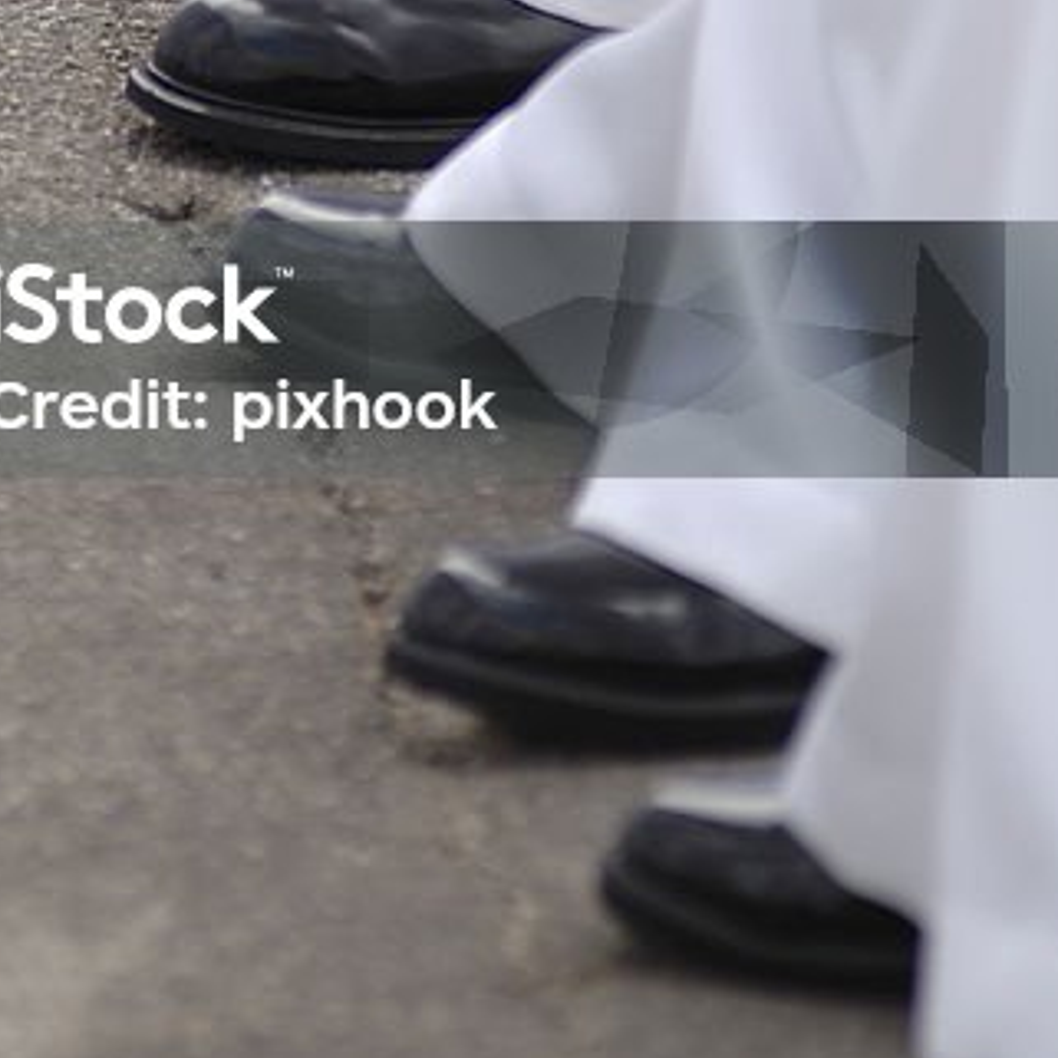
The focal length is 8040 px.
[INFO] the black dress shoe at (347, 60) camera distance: 8.5 feet
